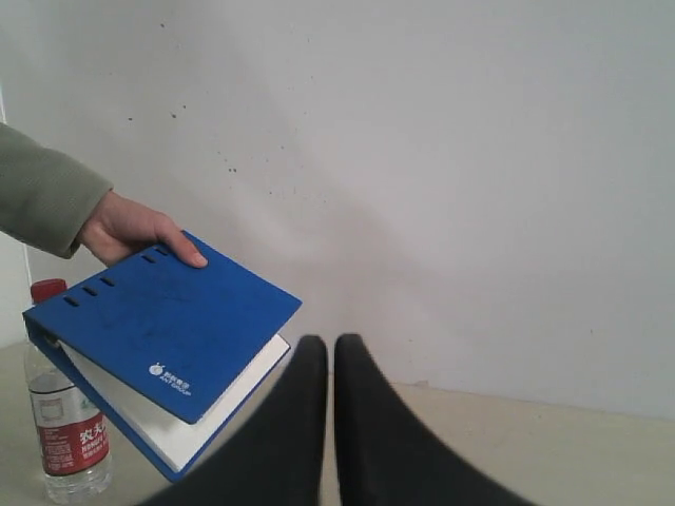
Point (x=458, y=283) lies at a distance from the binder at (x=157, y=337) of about 45 centimetres.
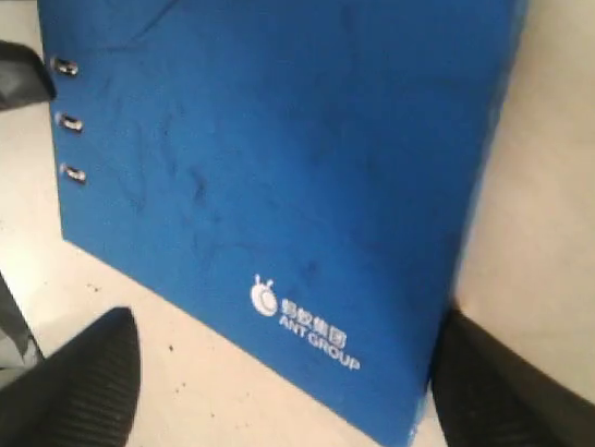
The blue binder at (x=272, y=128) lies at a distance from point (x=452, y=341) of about 6 centimetres.
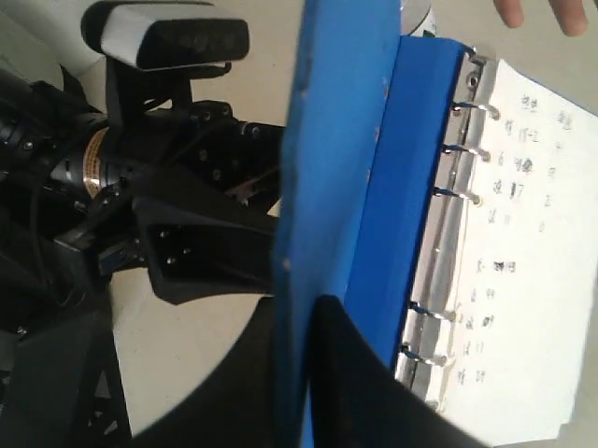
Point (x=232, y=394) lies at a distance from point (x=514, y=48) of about 48 centimetres.
